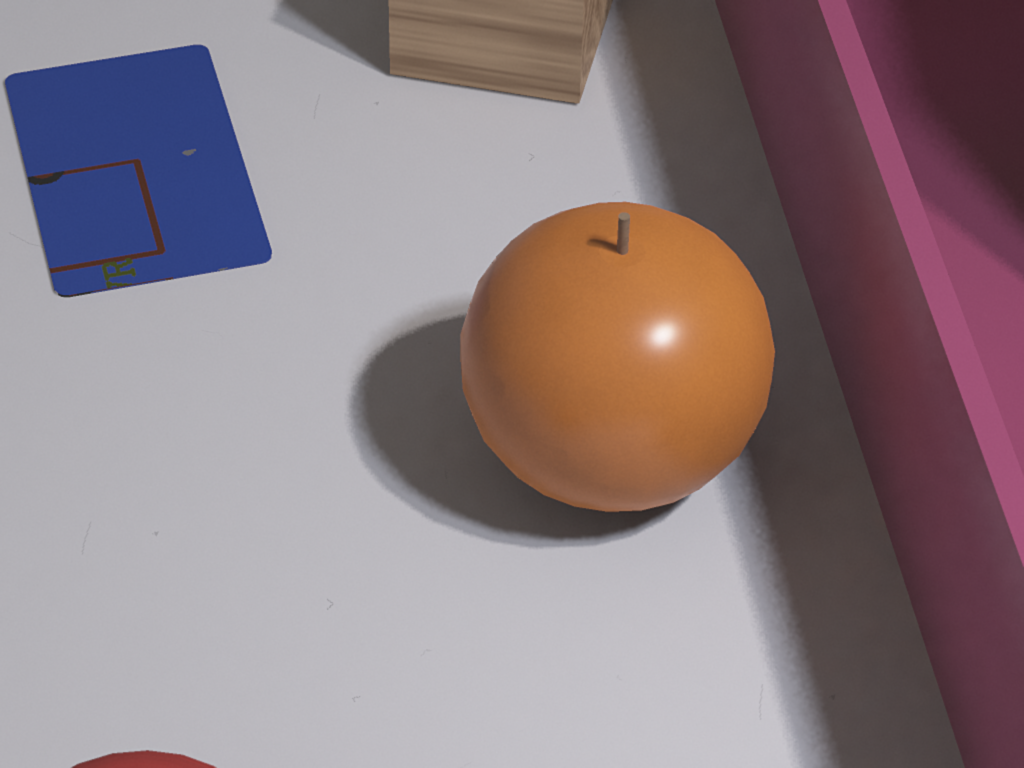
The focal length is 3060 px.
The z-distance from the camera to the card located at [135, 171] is 0.773 metres.
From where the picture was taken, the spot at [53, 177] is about 0.771 metres away.
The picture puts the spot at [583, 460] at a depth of 0.660 metres.
